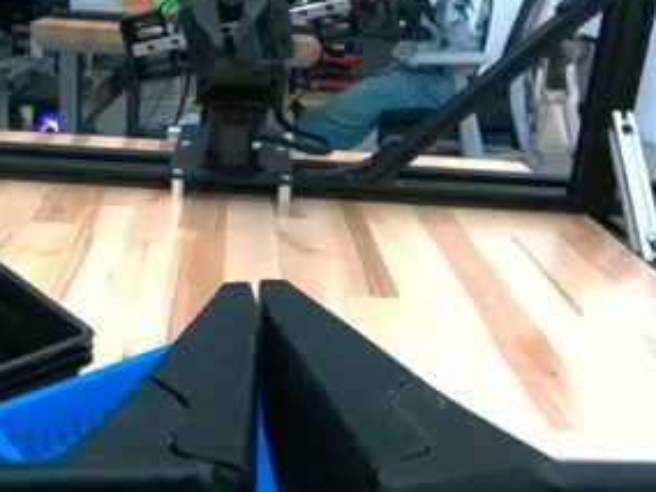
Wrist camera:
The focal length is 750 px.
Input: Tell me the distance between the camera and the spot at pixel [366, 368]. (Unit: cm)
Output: around 7.9 centimetres
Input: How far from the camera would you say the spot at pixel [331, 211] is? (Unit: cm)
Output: around 74.5 centimetres
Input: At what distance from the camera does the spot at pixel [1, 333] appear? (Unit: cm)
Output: around 40.8 centimetres
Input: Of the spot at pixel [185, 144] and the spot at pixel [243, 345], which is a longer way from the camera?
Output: the spot at pixel [185, 144]
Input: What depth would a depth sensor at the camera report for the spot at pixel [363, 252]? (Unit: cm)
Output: around 65.1 centimetres
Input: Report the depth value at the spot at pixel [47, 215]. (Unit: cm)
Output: around 64.6 centimetres
